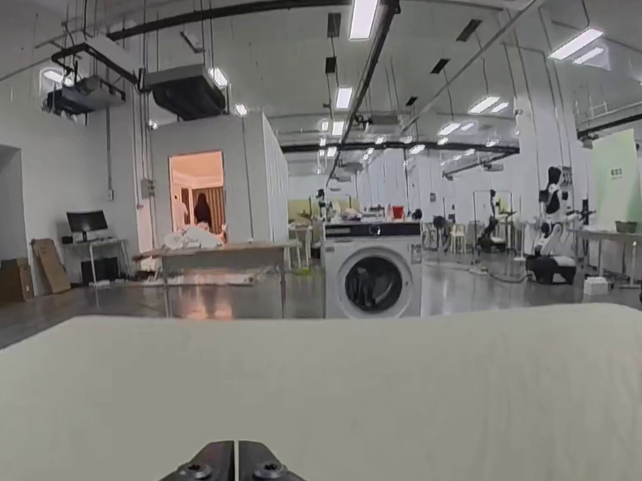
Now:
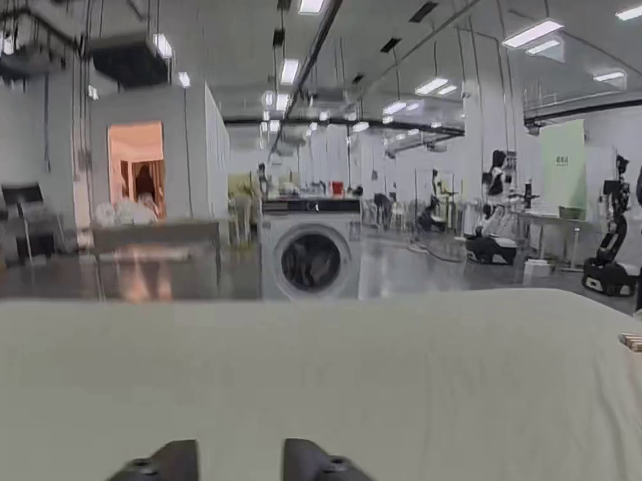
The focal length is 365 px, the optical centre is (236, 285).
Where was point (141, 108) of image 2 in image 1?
[201, 138]
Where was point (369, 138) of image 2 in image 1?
[425, 160]
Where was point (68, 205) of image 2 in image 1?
[131, 231]
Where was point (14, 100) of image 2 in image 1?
[77, 132]
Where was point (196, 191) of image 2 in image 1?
[257, 217]
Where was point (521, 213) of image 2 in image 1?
[579, 230]
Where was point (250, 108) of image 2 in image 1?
[306, 135]
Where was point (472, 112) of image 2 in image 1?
[525, 128]
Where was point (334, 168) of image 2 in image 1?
[392, 192]
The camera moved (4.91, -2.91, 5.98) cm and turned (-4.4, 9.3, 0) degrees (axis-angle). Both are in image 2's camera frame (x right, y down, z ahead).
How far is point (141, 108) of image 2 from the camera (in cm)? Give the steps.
Same point in image 1: (201, 138)
Lens distortion: too large to triangulate
Depth by eye ≈ 642.6 cm
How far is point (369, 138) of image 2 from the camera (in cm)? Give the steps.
Same point in image 1: (425, 160)
Lens distortion: too large to triangulate
Depth by eye ≈ 728.6 cm
